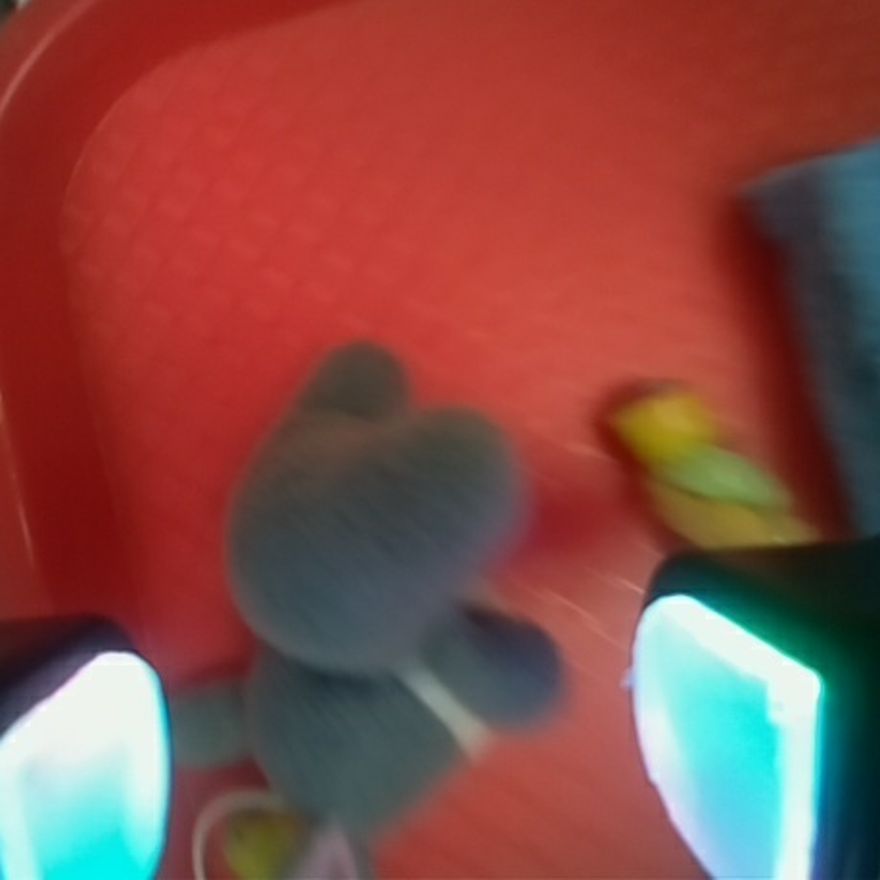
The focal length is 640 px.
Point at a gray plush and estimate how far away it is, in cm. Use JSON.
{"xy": [376, 505], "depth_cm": 6.7}
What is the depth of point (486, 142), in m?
0.108
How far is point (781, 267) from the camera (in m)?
0.102
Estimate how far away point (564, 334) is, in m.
0.105
